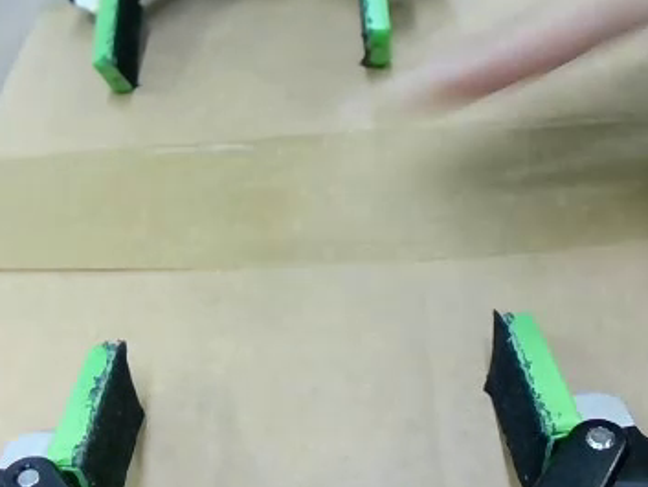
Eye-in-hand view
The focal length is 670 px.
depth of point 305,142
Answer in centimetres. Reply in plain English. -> From where the picture was taken, point 305,142 is about 20.0 cm away.
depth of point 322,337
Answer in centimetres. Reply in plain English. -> From where the picture was taken, point 322,337 is about 16.2 cm away.
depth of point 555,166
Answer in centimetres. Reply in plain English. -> From where the picture was taken, point 555,166 is about 18.5 cm away.
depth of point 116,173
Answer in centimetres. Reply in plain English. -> From where the picture was taken, point 116,173 is about 20.0 cm away.
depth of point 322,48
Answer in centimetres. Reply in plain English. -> From where the picture was taken, point 322,48 is about 22.5 cm away.
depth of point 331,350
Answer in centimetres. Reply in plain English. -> From where the picture was taken, point 331,350 is about 15.9 cm away.
